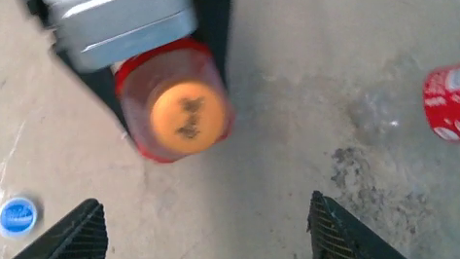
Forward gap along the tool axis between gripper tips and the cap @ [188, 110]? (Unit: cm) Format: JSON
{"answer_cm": 5.4}
